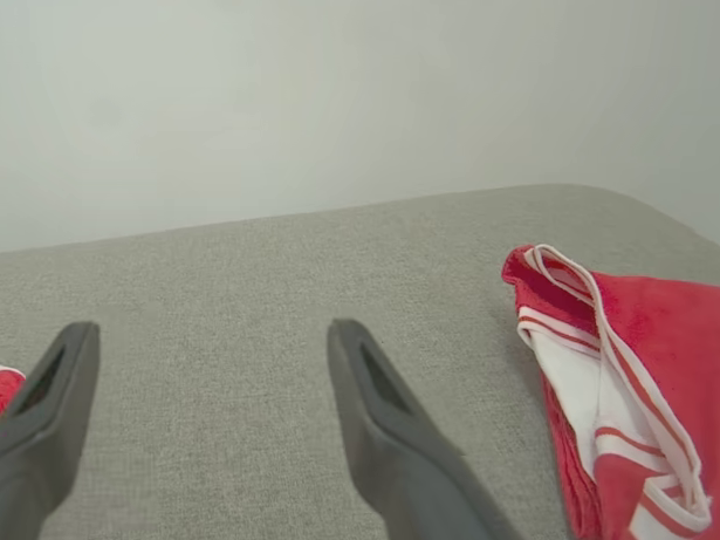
Prompt: If I'm looking through this camera, how far away is the point at column 434, row 499? Tell me briefly.
Response: 7.5 centimetres.

Prompt: Camera distance of the point at column 358, row 402? Tell me briefly.
Response: It's about 9.1 centimetres away.

Prompt: Distance of the point at column 289, row 528 from the lens? Tell me briefly.
Response: About 21.9 centimetres.

Prompt: Distance of the point at column 468, row 247 from camera < 30 centimetres?
Response: no

